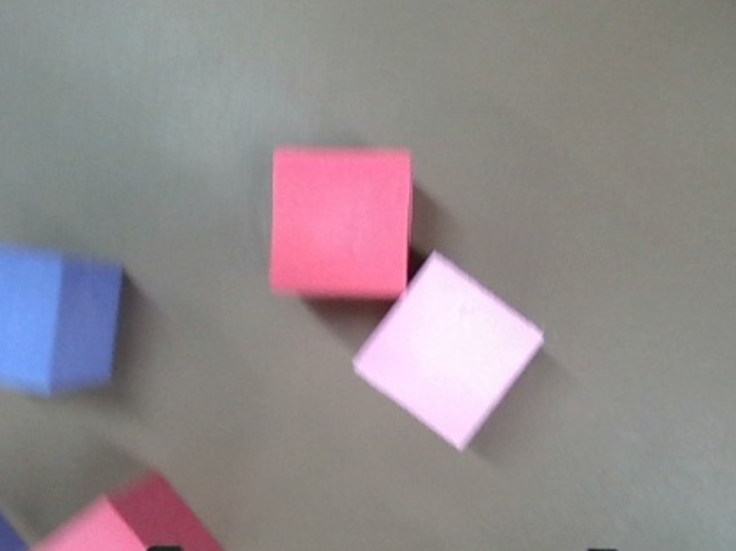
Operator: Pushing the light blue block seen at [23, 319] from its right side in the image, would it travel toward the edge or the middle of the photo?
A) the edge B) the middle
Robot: A
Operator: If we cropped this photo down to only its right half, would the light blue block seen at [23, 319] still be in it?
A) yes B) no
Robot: B
